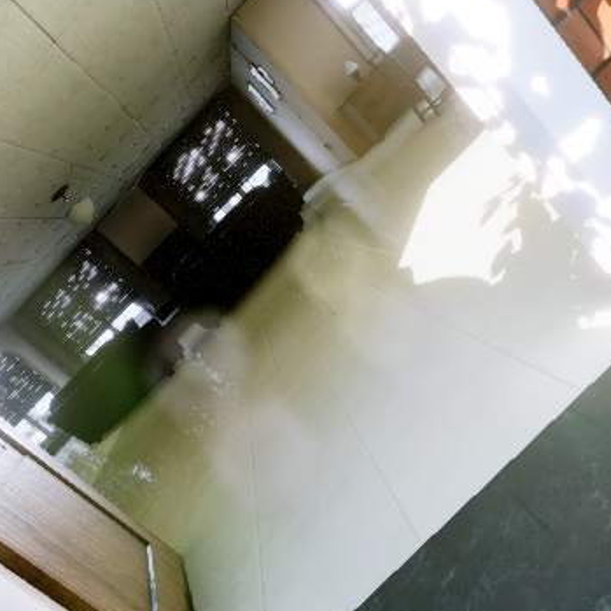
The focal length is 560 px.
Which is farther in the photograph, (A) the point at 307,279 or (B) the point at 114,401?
(B) the point at 114,401

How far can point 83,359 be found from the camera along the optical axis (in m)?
12.9

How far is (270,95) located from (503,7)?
10027 millimetres

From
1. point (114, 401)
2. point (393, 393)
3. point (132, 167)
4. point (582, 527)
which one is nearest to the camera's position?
point (582, 527)

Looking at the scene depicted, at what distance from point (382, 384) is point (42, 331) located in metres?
12.3

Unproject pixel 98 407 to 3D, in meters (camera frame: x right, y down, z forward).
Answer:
(-2.70, 1.35, 7.21)

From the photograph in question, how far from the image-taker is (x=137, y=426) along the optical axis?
6.15 meters

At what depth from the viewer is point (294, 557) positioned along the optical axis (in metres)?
1.62

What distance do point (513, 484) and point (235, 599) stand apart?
39.5 inches

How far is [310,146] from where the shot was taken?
11.2 metres

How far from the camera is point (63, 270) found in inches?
492

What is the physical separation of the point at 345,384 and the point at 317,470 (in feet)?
1.62

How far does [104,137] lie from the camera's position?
312 inches

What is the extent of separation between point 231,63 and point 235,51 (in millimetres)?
1057

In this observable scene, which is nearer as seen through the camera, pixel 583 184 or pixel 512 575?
pixel 512 575

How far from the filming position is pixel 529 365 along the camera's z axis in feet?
4.83

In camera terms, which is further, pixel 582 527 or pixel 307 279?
pixel 307 279

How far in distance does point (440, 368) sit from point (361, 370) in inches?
21.8

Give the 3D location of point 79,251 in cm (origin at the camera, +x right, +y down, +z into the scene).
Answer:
(-502, -116, 1251)

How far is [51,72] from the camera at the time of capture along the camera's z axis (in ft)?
16.8

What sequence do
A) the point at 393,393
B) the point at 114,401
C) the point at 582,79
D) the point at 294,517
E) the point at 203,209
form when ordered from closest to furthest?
the point at 582,79 → the point at 294,517 → the point at 393,393 → the point at 114,401 → the point at 203,209

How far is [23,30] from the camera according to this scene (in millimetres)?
4240

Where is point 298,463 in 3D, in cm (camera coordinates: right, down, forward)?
(-3, 61, 212)
